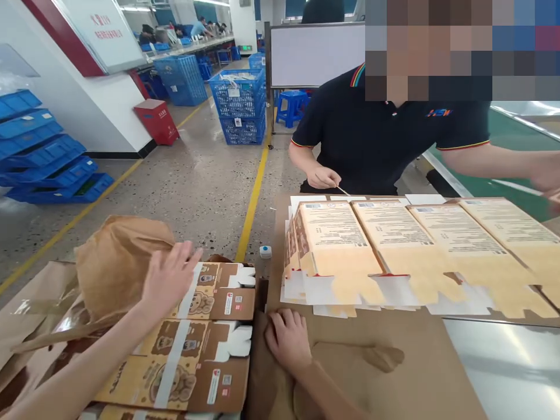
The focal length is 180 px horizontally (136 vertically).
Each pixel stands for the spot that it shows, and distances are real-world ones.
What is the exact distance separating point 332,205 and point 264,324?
1.180 feet

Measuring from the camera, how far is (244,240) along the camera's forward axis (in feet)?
4.275

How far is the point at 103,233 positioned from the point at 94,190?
1.949 metres

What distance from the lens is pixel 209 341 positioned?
323 millimetres

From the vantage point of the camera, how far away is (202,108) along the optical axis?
2853 mm

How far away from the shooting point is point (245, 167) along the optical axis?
1871 millimetres

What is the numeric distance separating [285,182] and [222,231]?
0.842 m

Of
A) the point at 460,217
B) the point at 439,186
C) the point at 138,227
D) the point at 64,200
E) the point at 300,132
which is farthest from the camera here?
the point at 64,200

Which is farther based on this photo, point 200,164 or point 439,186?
point 200,164

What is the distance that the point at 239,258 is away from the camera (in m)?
1.212

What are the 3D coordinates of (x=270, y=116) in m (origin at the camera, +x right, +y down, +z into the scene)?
(-0.097, -1.205, 1.777)

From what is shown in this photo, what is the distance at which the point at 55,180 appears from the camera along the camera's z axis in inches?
51.64

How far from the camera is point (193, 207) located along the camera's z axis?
1.484 m

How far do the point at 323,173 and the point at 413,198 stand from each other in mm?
242

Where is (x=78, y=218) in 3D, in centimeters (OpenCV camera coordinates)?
(-180.3, 10.5, 146.1)

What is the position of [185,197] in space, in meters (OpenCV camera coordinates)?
(-0.851, -0.146, 1.558)

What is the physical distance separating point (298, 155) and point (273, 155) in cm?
148.2

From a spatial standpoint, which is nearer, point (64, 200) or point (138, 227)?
point (138, 227)

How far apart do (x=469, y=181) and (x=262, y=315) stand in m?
0.890

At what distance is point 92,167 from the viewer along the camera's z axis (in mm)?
1637

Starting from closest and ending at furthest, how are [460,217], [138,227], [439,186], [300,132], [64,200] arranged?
1. [460,217]
2. [138,227]
3. [300,132]
4. [439,186]
5. [64,200]

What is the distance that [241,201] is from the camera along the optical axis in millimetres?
1534
